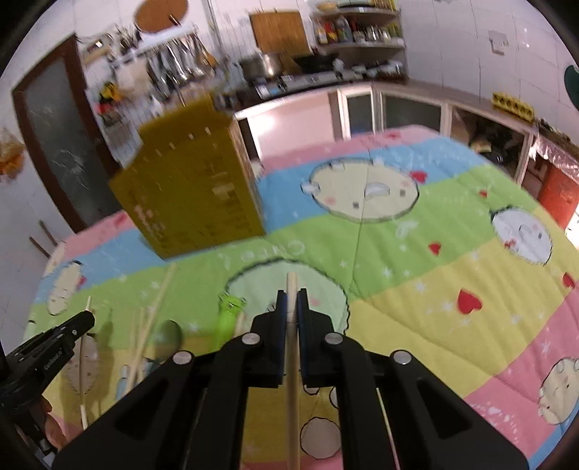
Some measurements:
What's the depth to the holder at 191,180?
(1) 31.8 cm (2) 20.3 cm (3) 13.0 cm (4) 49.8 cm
2
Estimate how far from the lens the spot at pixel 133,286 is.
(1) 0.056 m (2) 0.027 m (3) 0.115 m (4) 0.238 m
4
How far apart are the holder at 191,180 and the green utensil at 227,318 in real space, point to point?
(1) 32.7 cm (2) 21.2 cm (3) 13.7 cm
3
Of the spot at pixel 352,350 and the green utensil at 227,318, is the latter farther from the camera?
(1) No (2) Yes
2
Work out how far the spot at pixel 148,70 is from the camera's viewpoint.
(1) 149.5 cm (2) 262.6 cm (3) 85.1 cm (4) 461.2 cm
3
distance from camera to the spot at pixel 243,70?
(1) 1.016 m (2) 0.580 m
1
